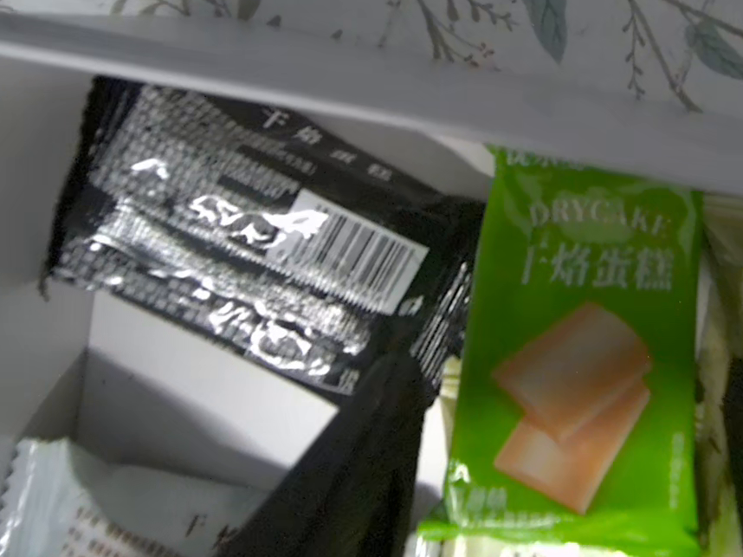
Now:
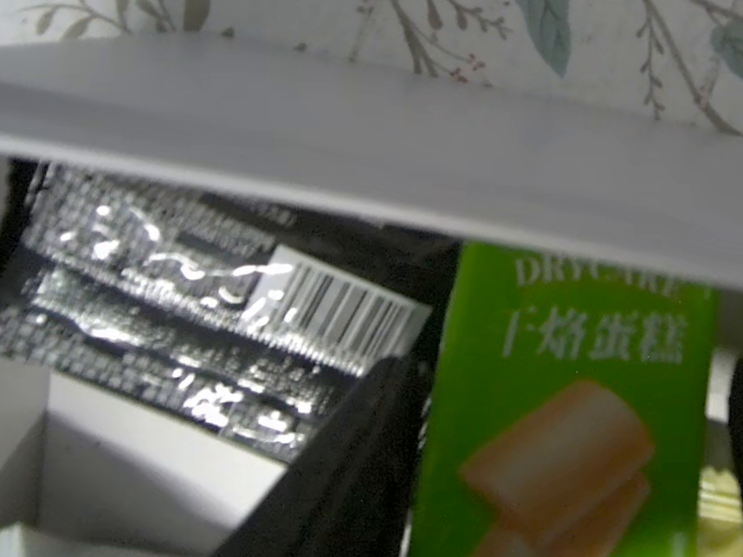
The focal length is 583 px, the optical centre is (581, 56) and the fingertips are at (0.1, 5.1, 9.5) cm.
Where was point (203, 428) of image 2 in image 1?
[231, 349]
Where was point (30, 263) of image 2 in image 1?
[96, 199]
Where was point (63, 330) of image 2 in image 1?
[120, 258]
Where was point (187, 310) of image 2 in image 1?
[223, 243]
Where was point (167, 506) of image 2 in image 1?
[191, 433]
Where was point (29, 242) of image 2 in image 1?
[96, 182]
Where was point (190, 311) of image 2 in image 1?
[225, 244]
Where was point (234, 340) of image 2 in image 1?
[261, 271]
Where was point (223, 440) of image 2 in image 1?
[247, 361]
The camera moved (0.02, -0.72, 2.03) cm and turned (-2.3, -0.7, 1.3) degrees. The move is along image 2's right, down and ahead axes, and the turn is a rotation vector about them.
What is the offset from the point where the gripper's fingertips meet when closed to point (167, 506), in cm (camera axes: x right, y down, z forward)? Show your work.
In image 1: (191, 433)
Lens distortion: small
Without the rotation = (191, 433) rotated by (2.3, 0.7, -1.3) degrees = (219, 406)
Shift in y = 406 - 506 = -100 px
Pixels from centre = 406 - 56 = 350 px
Depth = (focal length * move down - pixels from centre * move ahead) / shift = (583 * (-0.72) - 350 * 2.03) / (-100) = (-419.76 - 710.5) / (-100) = -1130.26 / (-100) = 11.3 cm
Right of the camera: about -8.0 cm
Down from the camera: about 8.2 cm
From the fingertips = (right, down, depth) - fingertips = (-8.0, 8.2, 11.3) - (0.1, 5.1, 9.5) = (-8.1, 3.1, 1.8) cm
If I closed now, would that point be between the fingertips? no
